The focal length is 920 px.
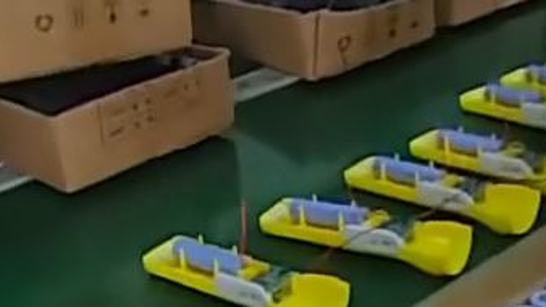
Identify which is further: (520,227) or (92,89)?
(92,89)

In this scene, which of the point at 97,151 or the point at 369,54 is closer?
the point at 97,151

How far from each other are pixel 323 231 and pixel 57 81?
10.73 inches

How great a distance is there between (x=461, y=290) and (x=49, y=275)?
0.323 metres

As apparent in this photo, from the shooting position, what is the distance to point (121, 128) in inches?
32.00

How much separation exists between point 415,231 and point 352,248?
1.89 inches

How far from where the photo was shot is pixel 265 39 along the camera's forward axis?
991 mm

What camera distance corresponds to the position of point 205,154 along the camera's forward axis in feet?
2.930

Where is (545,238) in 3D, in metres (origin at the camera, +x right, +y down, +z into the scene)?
(0.202, 0.063, 0.701)

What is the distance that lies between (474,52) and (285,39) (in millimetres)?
255

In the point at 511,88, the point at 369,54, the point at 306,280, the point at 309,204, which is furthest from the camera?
the point at 369,54

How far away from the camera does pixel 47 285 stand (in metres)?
0.733

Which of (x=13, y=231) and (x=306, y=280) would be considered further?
(x=13, y=231)

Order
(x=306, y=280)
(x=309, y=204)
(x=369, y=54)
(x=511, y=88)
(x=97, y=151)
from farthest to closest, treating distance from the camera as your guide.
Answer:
(x=369, y=54) > (x=511, y=88) > (x=97, y=151) > (x=309, y=204) > (x=306, y=280)

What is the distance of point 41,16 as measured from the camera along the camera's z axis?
2.516 ft

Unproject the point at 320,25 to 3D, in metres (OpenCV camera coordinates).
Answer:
(0.049, -0.133, 0.957)

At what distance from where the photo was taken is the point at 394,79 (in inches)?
40.22

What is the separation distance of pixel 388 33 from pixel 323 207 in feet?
1.209

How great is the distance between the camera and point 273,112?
1.000 m

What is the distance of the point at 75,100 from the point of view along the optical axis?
806 millimetres

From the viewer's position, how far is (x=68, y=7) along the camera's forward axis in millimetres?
771

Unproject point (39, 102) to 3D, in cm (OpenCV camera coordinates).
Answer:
(-20.3, -4.4, 79.0)

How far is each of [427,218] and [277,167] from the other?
0.369 m
